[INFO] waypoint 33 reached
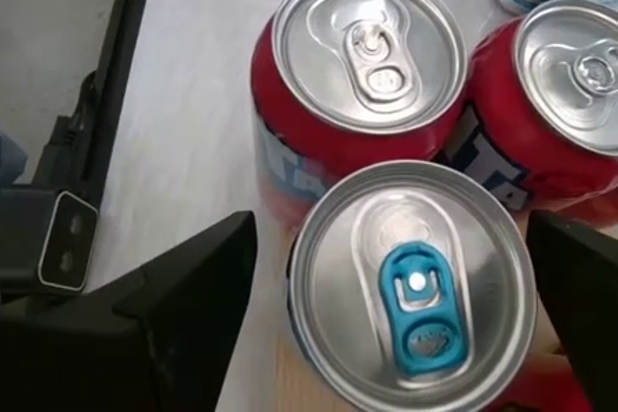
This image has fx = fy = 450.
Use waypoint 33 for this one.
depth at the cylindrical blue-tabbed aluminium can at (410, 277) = 93mm.
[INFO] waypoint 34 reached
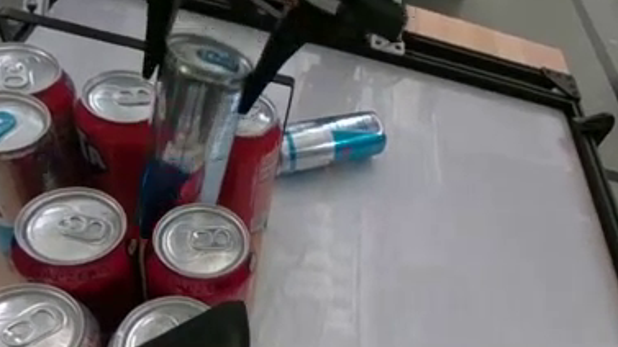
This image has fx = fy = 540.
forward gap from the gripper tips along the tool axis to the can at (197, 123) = 222mm.
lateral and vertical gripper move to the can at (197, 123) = 120mm left and 12mm up.
